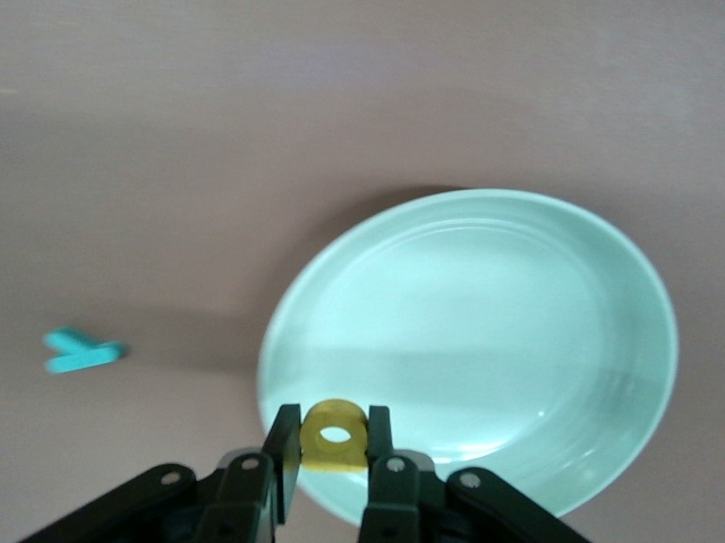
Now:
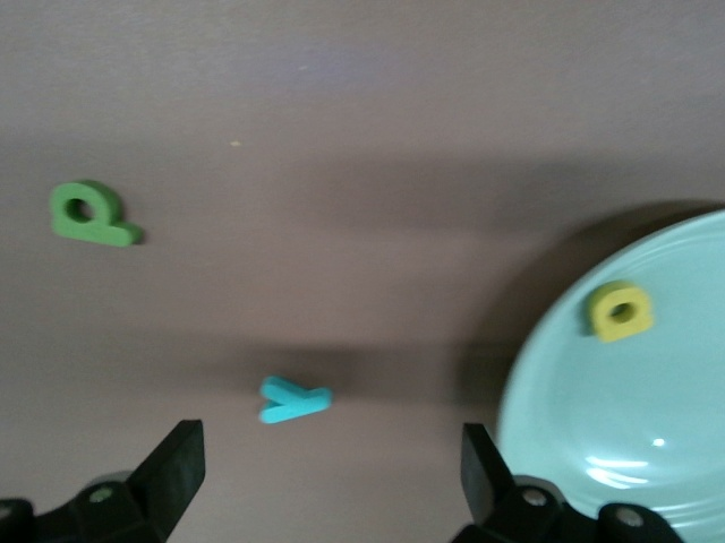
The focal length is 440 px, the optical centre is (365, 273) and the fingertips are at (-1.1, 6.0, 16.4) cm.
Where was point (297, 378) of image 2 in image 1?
[88, 331]
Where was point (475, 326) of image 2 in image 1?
[259, 293]
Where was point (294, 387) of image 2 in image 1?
[84, 339]
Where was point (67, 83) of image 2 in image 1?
out of view
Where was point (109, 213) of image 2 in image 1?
out of view
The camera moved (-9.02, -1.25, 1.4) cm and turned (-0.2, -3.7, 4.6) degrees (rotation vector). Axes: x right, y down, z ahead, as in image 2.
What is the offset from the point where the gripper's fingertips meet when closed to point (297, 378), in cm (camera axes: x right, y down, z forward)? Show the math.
Match in image 1: (88, 331)
Lens distortion: small
Without the rotation = (88, 331) rotated by (0.2, 3.7, -4.6) degrees = (131, 347)
Shift in x = 131 - 297 = -166 px
Pixels from centre = 131 - 365 = -234 px
Depth = (focal length * move right - pixels from centre * move ahead) / shift = (440 * (-9.02) - (-234) * 1.4) / (-166) = (-3968.8 - (-327.6)) / (-166) = -3641.2 / (-166) = 21.9 cm
Right of the camera = (x - centre x) * depth / focal length = (297 - 365) * 21.9 / 440 = -3.4 cm
Down from the camera = (y - centre y) * depth / focal length = (378 - 273) * 21.9 / 440 = 5.2 cm
Offset = (right, down, depth) - fingertips = (-3.4, 5.2, 21.9) - (-1.1, 6.0, 16.4) = (-2.3, -0.8, 5.5) cm
Would closing now pinch that exact spot? no
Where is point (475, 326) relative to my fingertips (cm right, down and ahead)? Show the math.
Match in image 1: (259, 293)
Lens distortion: small
Without the rotation = (259, 293) rotated by (0.2, 3.7, -4.6) degrees = (290, 298)
Shift in x = 290 - 475 = -185 px
Pixels from centre = 290 - 365 = -75 px
Depth = (focal length * move right - pixels from centre * move ahead) / shift = (440 * (-9.02) - (-75) * 1.4) / (-185) = (-3968.8 - (-105)) / (-185) = -3863.8 / (-185) = 20.9 cm
Right of the camera = (x - centre x) * depth / focal length = (475 - 365) * 20.9 / 440 = 5.2 cm
Down from the camera = (y - centre y) * depth / focal length = (326 - 273) * 20.9 / 440 = 2.5 cm
Offset = (right, down, depth) - fingertips = (5.2, 2.5, 20.9) - (-1.1, 6.0, 16.4) = (6.3, -3.5, 4.5) cm
Would closing now pinch that exact spot? no
